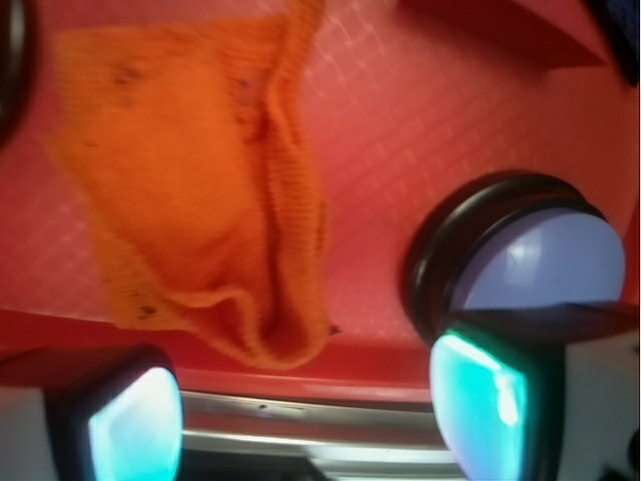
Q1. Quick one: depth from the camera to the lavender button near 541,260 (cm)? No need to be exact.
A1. 11 cm.

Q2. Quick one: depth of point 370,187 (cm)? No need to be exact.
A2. 12 cm.

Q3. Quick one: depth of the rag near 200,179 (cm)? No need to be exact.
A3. 9 cm.

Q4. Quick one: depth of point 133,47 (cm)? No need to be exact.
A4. 9 cm.

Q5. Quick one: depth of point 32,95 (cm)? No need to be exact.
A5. 10 cm.

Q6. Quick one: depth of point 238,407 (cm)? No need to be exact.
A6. 14 cm.

